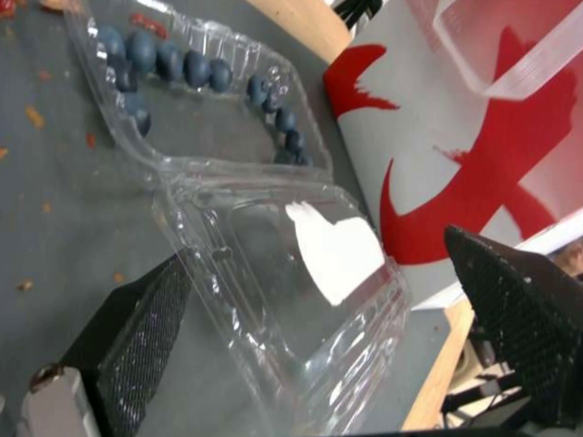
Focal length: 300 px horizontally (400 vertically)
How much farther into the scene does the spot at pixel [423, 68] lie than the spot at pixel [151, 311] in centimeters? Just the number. 26.7
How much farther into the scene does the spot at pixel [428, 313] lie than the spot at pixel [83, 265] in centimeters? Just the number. 27.4
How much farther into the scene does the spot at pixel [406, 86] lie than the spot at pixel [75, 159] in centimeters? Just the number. 22.1
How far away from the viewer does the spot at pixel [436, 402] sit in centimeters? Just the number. 31.8
